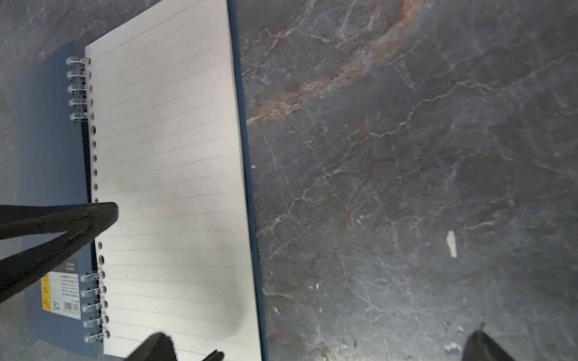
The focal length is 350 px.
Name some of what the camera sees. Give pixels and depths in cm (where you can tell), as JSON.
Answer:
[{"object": "wire coil", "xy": [79, 89]}, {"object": "navy notebook", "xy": [55, 166], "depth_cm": 30.7}]

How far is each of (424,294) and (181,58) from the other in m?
0.173

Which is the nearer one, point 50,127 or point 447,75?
point 447,75

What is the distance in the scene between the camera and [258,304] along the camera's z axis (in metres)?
0.180

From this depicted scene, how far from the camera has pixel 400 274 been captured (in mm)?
134

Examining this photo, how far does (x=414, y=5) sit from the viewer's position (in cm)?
12.3

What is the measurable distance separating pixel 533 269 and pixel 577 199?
25 mm

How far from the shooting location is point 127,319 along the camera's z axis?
9.86 inches

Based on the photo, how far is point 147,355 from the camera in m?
0.089

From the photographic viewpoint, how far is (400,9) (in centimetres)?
12.6

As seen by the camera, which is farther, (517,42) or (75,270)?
(75,270)

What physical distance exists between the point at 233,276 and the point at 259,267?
18 millimetres

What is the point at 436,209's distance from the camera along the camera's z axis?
0.408 feet

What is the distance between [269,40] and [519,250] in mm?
133

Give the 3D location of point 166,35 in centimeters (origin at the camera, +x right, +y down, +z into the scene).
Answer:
(-7.4, -8.3, 21.2)

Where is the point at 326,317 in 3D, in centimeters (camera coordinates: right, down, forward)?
(1.7, 5.6, 15.6)

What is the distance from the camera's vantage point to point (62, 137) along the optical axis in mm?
297

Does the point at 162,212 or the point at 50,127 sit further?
the point at 50,127
